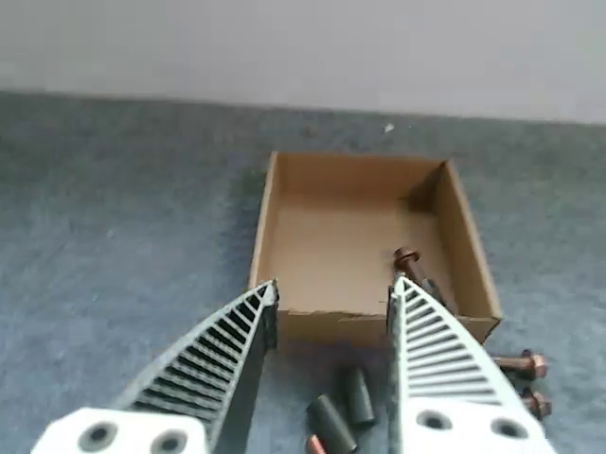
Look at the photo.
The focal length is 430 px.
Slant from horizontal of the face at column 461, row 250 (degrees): 87
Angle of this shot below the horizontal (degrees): 47
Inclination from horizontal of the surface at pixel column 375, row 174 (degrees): 90
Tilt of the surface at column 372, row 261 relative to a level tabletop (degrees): 0
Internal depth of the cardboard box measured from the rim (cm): 4.9
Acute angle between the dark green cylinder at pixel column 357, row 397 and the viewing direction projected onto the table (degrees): 4
